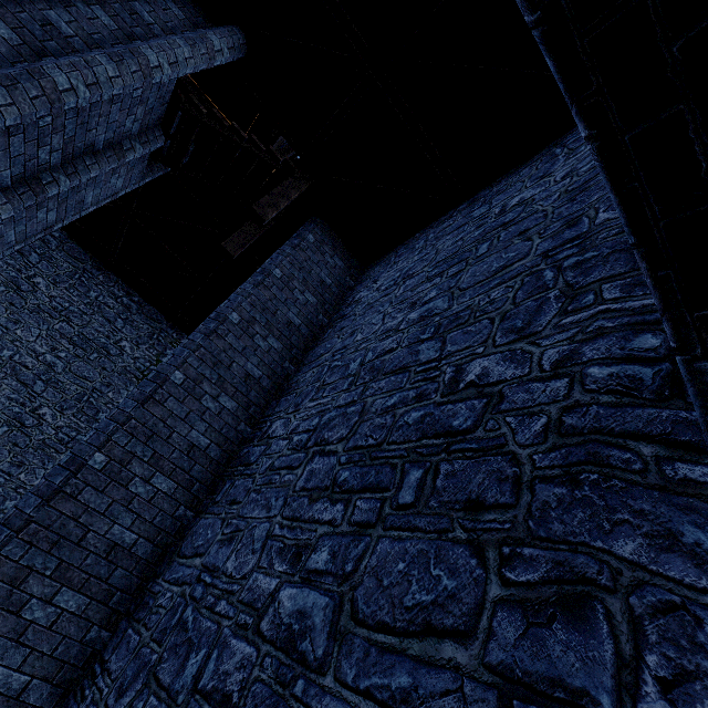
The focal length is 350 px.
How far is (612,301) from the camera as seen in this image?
8.30 ft

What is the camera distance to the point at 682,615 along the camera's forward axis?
1259mm

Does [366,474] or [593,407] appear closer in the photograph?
[593,407]

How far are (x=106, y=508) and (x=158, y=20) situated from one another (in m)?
7.68

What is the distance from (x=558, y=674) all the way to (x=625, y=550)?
562 millimetres

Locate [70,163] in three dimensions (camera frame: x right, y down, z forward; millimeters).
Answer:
(-4349, -2925, 5426)

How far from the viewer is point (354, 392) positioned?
4.42 meters

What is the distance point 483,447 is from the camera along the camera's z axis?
242 centimetres

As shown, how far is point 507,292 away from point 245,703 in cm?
390

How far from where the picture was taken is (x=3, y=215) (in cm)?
489

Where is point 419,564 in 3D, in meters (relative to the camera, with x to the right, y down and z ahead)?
(0.40, 1.27, 2.13)

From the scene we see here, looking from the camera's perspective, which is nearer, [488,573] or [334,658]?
[488,573]

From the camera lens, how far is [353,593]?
231cm

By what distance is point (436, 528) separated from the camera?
223 centimetres

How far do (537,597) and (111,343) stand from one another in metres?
16.3

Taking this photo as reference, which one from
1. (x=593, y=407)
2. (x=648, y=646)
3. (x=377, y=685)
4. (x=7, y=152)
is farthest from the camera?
(x=7, y=152)

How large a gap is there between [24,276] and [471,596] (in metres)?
17.2

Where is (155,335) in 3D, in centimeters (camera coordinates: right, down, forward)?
(-851, -78, 1518)

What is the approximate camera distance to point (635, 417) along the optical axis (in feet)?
6.08

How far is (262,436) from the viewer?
557 centimetres

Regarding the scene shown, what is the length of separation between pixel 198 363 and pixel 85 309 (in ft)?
37.2

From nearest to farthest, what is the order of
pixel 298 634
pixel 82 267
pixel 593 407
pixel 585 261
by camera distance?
pixel 593 407
pixel 298 634
pixel 585 261
pixel 82 267

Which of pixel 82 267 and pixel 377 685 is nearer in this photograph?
pixel 377 685
